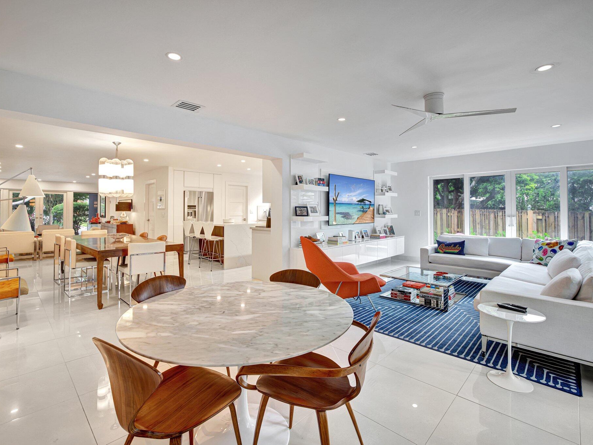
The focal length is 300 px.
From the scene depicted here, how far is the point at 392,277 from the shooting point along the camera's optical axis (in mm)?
4022

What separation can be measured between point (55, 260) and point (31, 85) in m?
3.80

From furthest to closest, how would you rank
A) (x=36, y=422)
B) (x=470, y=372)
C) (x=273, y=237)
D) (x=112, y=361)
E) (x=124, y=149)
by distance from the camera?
(x=124, y=149)
(x=273, y=237)
(x=470, y=372)
(x=36, y=422)
(x=112, y=361)

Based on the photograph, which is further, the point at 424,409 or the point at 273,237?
the point at 273,237

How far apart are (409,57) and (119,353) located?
2648mm

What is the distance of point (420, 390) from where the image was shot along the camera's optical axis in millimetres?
2108

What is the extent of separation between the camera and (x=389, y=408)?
191 centimetres

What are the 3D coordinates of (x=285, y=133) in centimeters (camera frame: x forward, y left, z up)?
(466, 18, 139)

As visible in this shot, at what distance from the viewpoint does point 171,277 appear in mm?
2190

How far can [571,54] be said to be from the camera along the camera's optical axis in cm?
231

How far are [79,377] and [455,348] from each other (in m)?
3.14

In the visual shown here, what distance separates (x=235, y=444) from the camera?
61.2 inches

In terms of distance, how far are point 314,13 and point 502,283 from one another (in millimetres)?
3232

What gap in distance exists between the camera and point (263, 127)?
14.1 feet

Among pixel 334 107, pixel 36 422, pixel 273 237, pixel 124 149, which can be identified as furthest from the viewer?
pixel 124 149

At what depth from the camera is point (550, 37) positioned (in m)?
2.08

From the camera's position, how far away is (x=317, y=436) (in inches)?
65.9

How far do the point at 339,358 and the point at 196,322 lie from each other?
5.23 ft

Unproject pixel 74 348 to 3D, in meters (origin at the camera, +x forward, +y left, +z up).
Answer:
(2.76, 2.04, -1.16)

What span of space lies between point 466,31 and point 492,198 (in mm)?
5267

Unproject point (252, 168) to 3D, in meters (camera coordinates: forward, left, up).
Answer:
(8.48, 1.27, 1.54)

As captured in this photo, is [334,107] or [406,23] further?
[334,107]

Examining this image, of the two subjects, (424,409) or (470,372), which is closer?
(424,409)
